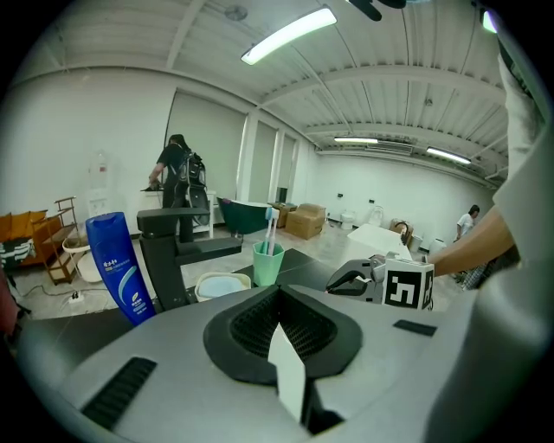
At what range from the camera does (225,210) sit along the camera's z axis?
2.146 meters

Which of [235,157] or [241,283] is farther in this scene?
[235,157]

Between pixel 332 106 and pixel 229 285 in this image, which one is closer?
pixel 229 285

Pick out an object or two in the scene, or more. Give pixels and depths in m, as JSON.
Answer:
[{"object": "cup", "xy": [268, 262], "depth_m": 0.251}]

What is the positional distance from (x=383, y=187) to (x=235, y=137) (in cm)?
450.5

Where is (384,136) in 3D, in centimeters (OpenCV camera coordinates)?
(290.4, -231.5, 262.7)

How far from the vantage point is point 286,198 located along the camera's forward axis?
430.8 cm

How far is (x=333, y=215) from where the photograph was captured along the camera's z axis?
183.60 inches

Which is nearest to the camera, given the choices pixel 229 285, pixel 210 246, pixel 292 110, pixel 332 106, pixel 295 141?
pixel 210 246

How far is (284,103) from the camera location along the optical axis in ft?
7.737

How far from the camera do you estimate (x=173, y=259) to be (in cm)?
14.5

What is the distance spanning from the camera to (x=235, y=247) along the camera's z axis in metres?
0.214

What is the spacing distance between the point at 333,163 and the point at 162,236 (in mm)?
5239

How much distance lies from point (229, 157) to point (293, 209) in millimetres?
1905

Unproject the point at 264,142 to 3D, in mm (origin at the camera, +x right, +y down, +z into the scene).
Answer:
(-357, -1969, 2994)

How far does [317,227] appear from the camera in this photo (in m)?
2.892

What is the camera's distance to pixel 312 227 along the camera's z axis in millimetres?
2712

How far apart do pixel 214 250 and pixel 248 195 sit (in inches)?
113.18
